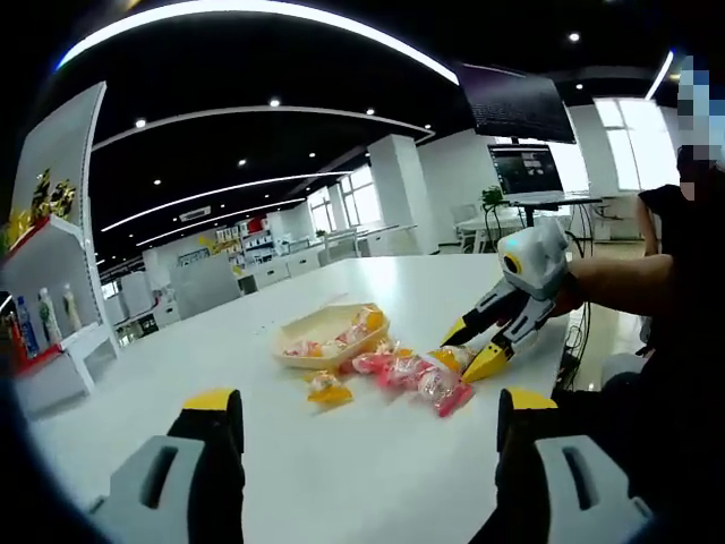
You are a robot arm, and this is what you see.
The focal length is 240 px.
1. Distance of the white table at pixel (340, 453) from the lens?
Roughly 0.177 meters.
2. Find the distance between the shallow cream bowl at pixel (330, 360) and the spot at (551, 183).
Straight line: 1.072 meters.
3. Give an estimate of the distance between the white table at pixel (340, 453) and the spot at (519, 325).
They're about 0.227 meters apart.
4. which of the monitor at pixel (521, 169) and the spot at (327, 274) does the camera see from farther away
The spot at (327, 274), it's more distant.
5. I want to know how far the shallow cream bowl at pixel (330, 360) is from the camera.
Roughly 0.304 meters.
6. Which sits closer to the camera, the spot at (296, 134) or the spot at (551, 183), in this frame?
It's the spot at (551, 183).
7. For this image, determine the depth of the spot at (438, 246).
About 5.011 meters from the camera.
8. At what distance from the camera does the spot at (519, 325) appear?
Estimated at 0.225 meters.
